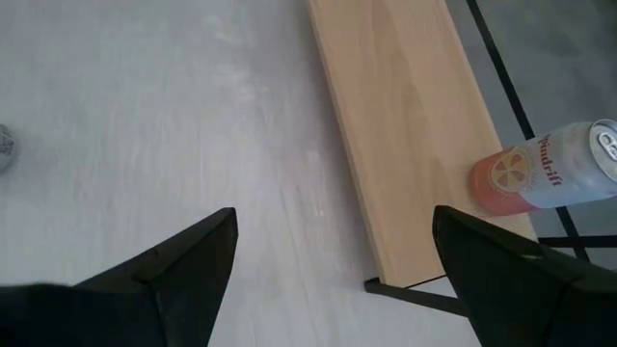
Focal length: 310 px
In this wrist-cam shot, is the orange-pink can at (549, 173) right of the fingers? Yep
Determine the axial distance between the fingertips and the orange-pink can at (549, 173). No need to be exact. Roughly 14 centimetres
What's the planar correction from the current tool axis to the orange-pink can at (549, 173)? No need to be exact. Right by 19 centimetres, down by 3 centimetres
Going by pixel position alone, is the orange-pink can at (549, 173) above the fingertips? Yep
